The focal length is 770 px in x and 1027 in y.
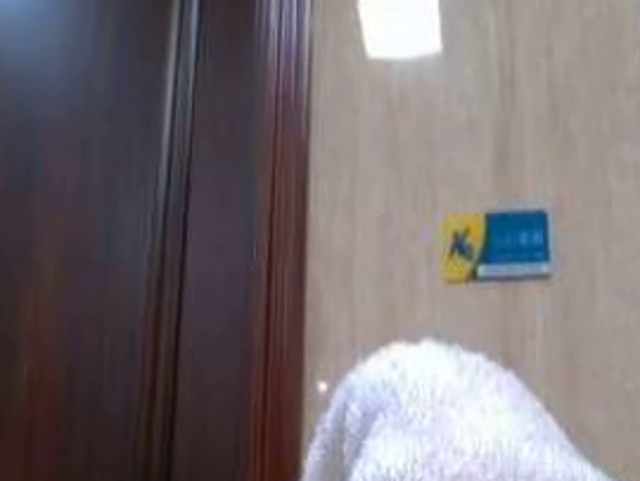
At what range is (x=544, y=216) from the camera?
0.90 meters

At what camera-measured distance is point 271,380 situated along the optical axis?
2.876 feet

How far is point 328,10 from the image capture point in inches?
40.99

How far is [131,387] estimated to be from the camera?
1.03m

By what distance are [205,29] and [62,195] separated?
0.893 ft

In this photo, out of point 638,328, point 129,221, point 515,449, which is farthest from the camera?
point 129,221

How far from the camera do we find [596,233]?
2.903ft

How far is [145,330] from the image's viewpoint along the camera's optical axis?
1.05 metres

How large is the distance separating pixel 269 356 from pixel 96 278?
32.5 centimetres

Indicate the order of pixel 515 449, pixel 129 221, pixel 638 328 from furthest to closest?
pixel 129 221, pixel 638 328, pixel 515 449

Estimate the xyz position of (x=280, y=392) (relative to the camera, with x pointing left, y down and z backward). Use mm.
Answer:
(43, 129, -870)

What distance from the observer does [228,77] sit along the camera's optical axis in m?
1.15

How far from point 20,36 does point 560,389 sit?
2.921ft

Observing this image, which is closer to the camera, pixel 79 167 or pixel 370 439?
pixel 370 439

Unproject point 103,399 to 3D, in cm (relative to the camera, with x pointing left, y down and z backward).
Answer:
(28.4, 15.9, -103.4)

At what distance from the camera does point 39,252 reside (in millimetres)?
1115

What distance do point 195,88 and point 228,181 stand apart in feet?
0.42

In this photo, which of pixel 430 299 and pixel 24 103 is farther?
pixel 24 103

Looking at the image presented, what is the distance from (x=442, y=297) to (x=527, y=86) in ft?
0.77

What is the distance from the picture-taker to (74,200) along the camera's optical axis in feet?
3.71

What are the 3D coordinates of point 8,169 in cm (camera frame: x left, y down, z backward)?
(44.4, -7.3, -116.4)

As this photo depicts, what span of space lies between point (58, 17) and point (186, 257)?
0.37m

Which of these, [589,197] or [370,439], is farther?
[589,197]
